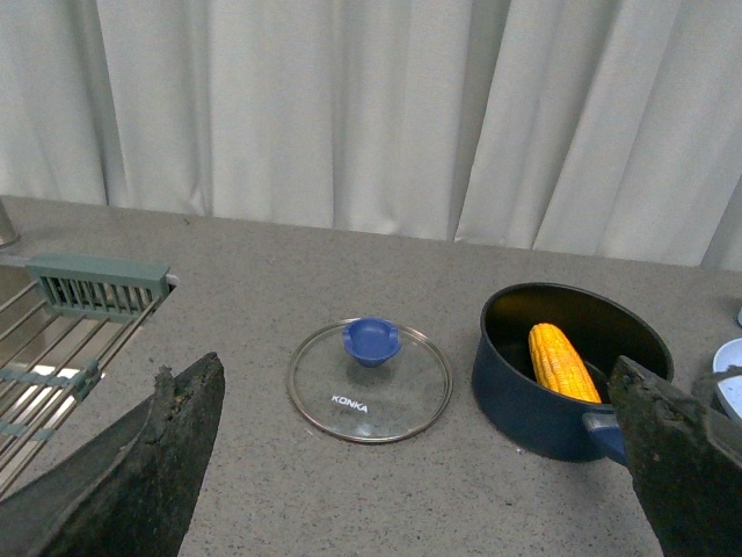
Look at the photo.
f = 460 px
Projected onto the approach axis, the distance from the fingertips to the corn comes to ten inches.
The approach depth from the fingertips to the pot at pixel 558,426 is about eight inches.
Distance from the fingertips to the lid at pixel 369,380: fifteen inches.
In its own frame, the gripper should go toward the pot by six inches to the right and nine inches down.
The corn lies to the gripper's right.
